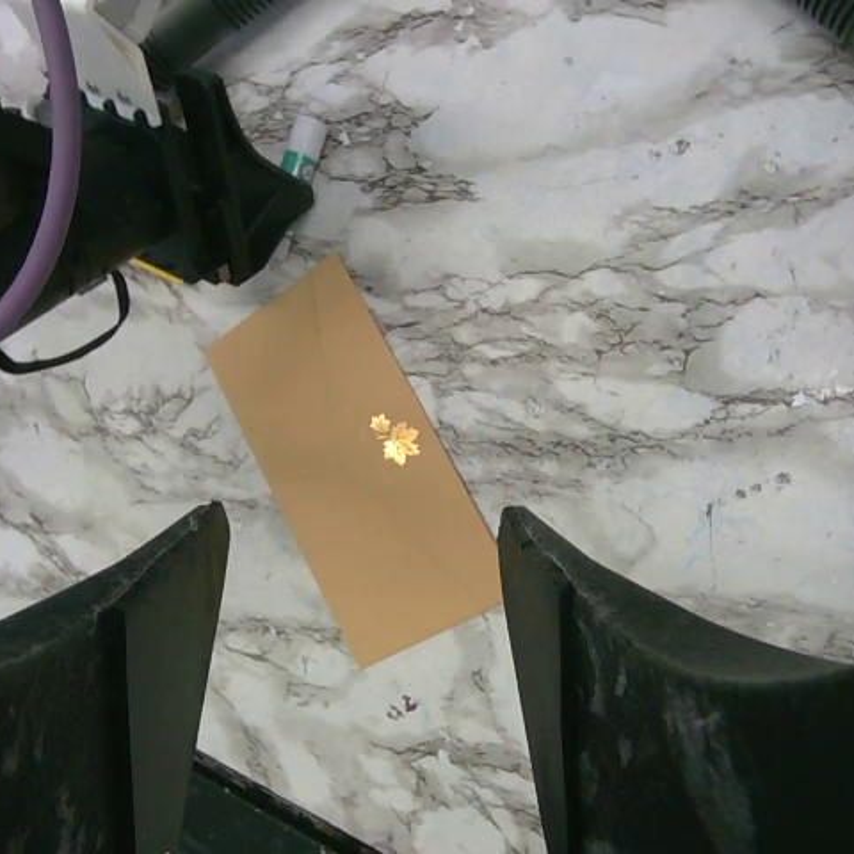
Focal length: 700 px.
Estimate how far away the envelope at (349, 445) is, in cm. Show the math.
Real span ≈ 21.9 cm
Edges: (277, 297), (440, 632)
Span in the image = sqrt((440 - 277)^2 + (632 - 297)^2) = 373 px
Depth = focal length * real span / span in the image = 700 * 21.9 / 373 = 41.1 cm
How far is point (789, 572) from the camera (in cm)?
32.4
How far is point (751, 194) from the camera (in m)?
0.33
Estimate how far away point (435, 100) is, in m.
0.39
